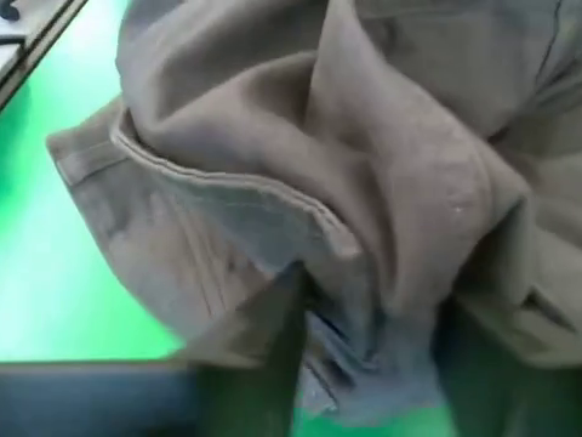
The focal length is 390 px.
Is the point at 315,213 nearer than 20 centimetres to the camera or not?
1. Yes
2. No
1
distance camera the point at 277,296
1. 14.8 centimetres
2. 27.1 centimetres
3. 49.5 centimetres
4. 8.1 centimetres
4
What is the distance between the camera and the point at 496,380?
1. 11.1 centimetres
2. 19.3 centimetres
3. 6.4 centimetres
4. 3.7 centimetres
3
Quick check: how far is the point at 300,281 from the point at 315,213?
1.6 centimetres.
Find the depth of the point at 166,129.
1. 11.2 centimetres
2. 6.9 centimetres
1
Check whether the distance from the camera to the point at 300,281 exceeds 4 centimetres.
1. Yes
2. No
1
